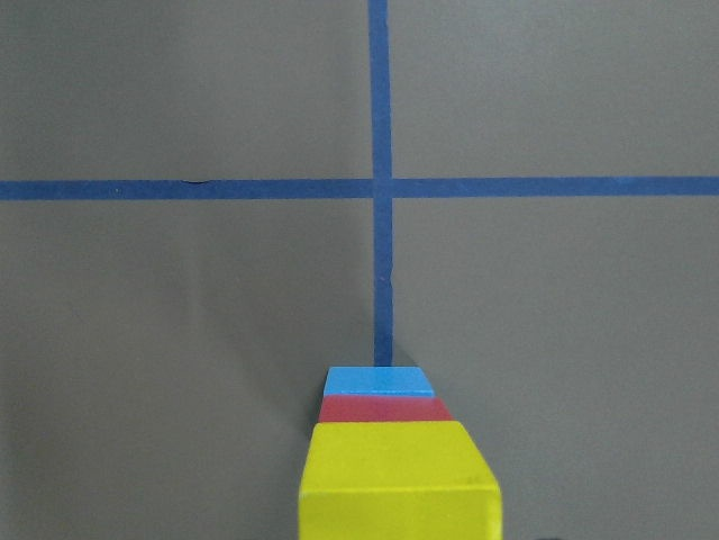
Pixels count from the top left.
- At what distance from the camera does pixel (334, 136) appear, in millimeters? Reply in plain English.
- Pixel (334, 136) appears at a camera distance of 267 millimeters.
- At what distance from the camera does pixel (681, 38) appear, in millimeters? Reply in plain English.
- Pixel (681, 38) appears at a camera distance of 267 millimeters.
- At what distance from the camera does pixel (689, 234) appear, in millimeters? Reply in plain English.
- Pixel (689, 234) appears at a camera distance of 271 millimeters.
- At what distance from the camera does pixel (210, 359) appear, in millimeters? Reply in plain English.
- Pixel (210, 359) appears at a camera distance of 271 millimeters.
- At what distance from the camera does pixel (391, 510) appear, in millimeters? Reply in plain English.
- Pixel (391, 510) appears at a camera distance of 132 millimeters.
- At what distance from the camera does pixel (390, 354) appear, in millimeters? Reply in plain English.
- Pixel (390, 354) appears at a camera distance of 272 millimeters.
